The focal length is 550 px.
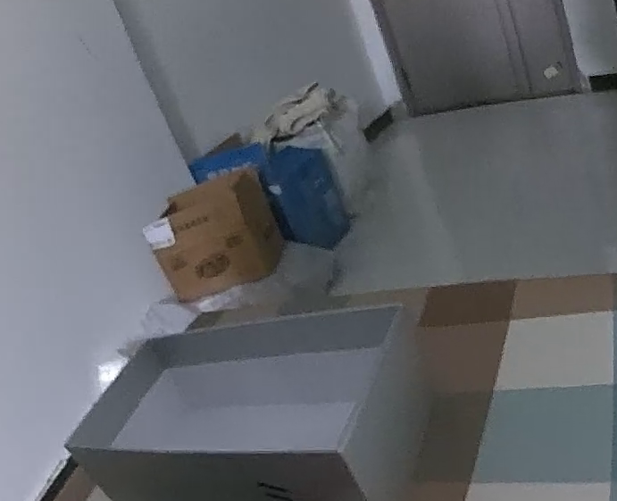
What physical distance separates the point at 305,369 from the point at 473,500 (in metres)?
0.13

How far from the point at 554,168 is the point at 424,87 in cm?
116.8

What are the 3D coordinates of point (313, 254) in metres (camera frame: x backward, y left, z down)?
(-1.382, -0.013, 0.009)

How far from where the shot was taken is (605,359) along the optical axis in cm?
25.3

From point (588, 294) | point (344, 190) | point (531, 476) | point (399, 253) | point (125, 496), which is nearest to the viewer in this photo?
point (531, 476)

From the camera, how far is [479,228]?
1.39 metres

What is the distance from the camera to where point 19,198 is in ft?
3.57

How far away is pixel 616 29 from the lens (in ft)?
6.56

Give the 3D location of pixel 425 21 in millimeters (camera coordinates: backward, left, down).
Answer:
(-2410, -487, -1099)

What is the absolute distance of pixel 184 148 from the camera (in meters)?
1.55

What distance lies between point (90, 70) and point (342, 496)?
52.25 inches

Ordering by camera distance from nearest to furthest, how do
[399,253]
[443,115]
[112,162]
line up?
[112,162] → [399,253] → [443,115]

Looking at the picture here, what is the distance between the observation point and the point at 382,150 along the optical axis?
7.622 ft

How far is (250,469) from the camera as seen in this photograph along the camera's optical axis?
213 millimetres

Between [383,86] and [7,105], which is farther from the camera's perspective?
[383,86]

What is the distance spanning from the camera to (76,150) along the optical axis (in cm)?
122.2

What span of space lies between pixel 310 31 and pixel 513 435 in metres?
2.16

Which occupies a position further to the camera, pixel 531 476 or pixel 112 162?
pixel 112 162

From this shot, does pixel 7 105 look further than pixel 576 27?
No

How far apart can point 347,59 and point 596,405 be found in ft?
7.71

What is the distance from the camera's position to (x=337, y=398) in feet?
1.00

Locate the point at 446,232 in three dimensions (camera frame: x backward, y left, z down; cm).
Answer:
(-142.6, -36.1, -5.2)
